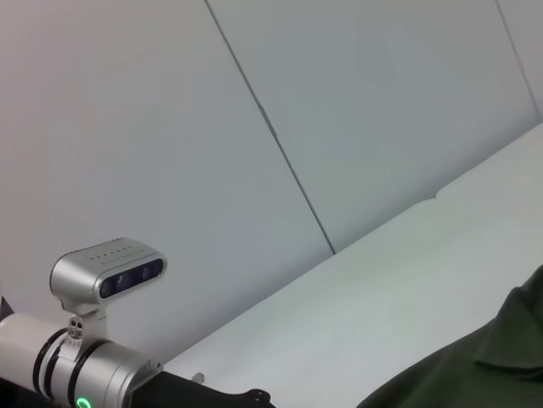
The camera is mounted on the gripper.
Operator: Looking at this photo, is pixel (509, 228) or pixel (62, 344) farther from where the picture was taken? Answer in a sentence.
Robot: Pixel (509, 228) is more distant.
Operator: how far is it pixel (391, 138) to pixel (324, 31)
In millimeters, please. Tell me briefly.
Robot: Estimated: 177 mm.
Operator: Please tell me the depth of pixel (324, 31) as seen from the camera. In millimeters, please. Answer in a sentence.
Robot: It's 837 mm away.
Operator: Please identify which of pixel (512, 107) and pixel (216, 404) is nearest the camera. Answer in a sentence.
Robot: That would be pixel (216, 404).
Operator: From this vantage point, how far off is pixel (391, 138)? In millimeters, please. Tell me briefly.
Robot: Approximately 890 mm.
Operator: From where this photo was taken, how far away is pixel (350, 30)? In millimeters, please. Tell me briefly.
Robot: About 847 mm from the camera.
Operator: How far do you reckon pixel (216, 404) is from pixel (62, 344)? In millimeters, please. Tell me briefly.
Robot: ~135 mm
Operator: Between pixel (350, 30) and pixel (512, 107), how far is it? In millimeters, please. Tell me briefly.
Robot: Somewhere around 289 mm.
